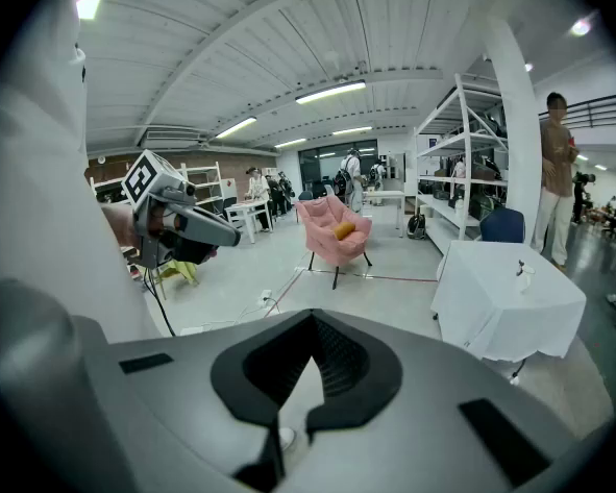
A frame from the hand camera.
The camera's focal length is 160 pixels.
**Question:** Of the point at column 322, row 92 and the point at column 440, row 114, which lies nearer to the camera?
**Answer:** The point at column 440, row 114 is closer to the camera.

**Question:** Does the point at column 360, row 120 appear deeper in the image than the point at column 250, row 159? True or false?
**Answer:** false

**Question:** farther from camera: the point at column 300, row 114 or the point at column 280, row 255?
**Answer:** That would be the point at column 300, row 114.

**Question:** what is distance of the point at column 451, row 206 to the camera
**Answer:** That's 5.4 feet.

**Question:** Any idea how far the point at column 300, row 114 is from the point at column 322, row 92?
**Answer:** ~5.7 feet

